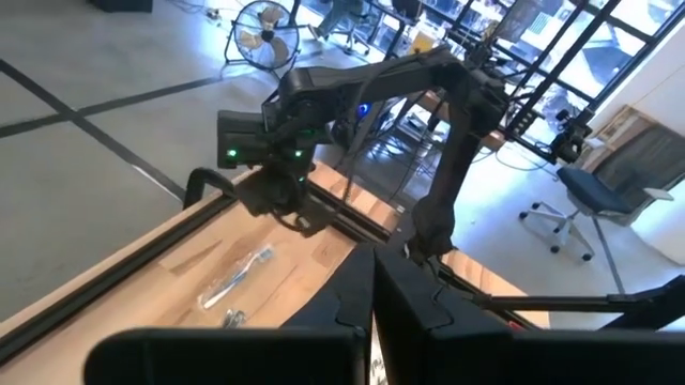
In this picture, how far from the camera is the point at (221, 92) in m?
2.73 m

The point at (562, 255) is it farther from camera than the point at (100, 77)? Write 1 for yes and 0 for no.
1

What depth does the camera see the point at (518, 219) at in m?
3.08 m

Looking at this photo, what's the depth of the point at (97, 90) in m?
2.14 m

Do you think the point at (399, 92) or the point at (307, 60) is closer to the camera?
the point at (399, 92)

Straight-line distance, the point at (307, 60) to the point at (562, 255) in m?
3.10 m

